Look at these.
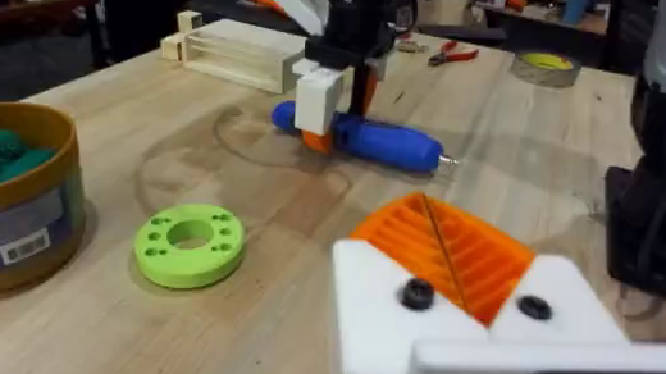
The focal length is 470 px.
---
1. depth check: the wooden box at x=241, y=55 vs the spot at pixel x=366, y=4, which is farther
The wooden box at x=241, y=55
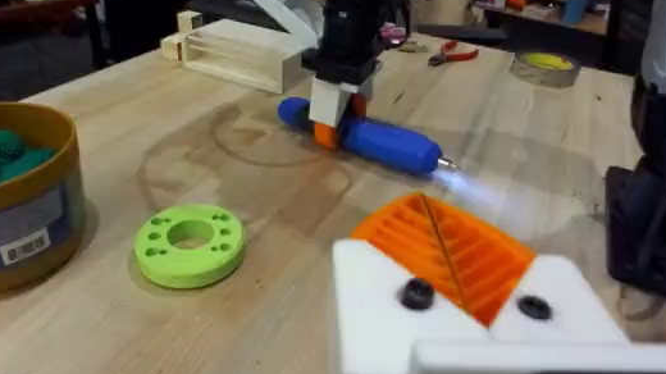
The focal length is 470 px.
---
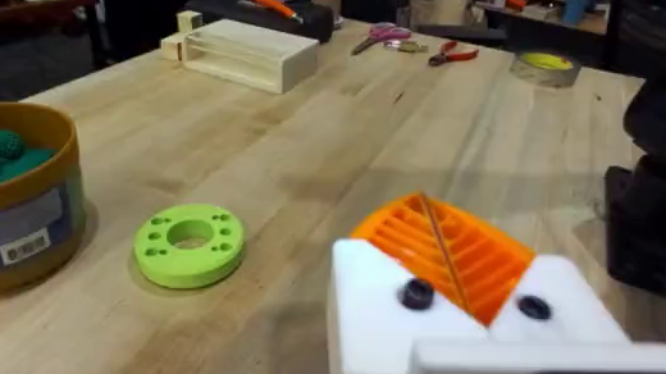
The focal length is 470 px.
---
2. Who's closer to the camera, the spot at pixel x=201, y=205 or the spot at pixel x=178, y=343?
The spot at pixel x=178, y=343
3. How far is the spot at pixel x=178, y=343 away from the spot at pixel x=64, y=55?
319.9 cm
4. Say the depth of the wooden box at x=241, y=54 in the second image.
68.5 cm
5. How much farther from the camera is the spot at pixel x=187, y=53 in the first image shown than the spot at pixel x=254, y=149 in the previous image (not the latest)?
18.7 cm
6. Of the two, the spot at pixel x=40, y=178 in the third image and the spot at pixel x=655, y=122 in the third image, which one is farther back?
The spot at pixel x=655, y=122 in the third image
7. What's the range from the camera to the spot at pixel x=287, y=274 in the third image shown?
38.3 cm
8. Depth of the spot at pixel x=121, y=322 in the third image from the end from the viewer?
33.0 cm
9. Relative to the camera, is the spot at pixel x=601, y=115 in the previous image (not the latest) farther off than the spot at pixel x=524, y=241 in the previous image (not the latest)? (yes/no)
Yes
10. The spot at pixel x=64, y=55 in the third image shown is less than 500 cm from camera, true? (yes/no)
Yes
